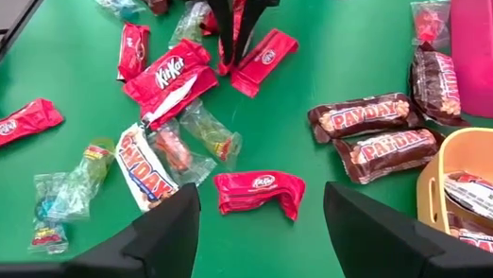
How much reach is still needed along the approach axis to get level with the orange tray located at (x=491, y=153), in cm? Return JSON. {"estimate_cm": 12.3}
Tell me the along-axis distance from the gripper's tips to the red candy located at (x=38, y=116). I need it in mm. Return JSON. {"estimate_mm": 208}
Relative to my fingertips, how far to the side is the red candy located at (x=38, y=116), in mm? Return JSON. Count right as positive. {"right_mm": -208}
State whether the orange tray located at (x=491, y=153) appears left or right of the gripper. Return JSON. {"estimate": "right"}
